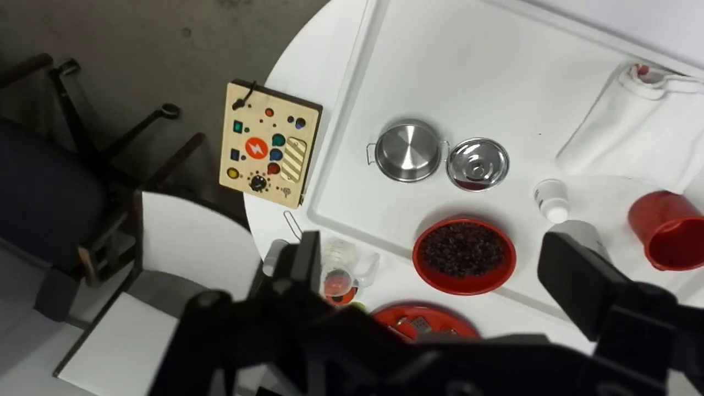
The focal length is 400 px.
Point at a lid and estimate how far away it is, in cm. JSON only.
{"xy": [477, 164], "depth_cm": 63.0}
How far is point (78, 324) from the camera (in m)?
1.571
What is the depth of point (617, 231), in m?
0.644
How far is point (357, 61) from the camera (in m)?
0.580
